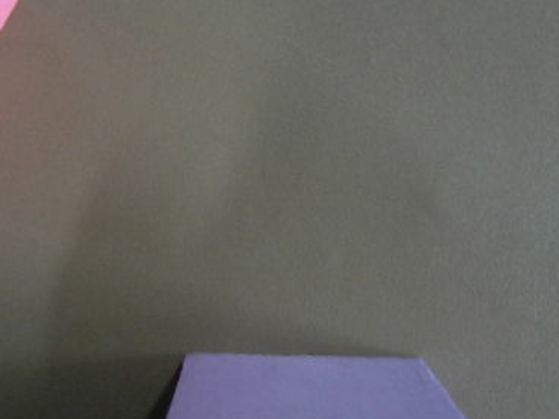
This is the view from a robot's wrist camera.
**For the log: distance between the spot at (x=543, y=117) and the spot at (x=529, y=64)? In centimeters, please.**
1.4 cm.

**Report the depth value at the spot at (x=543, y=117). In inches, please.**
6.9 in.

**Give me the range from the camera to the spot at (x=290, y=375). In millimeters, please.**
166 mm.

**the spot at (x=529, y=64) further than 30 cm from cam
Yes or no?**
No.

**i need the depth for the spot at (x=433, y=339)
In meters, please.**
0.181 m.

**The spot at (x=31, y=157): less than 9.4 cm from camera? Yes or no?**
No.

